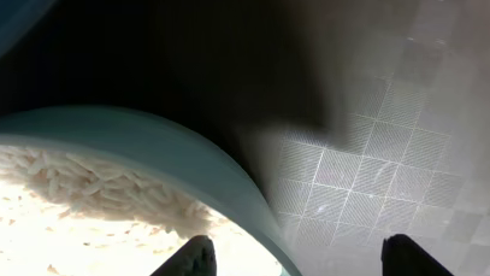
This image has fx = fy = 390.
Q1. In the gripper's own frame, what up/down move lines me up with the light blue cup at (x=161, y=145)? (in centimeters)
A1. Up 3 cm.

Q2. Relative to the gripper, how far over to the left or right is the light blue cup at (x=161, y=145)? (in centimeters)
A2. Left 3 cm.

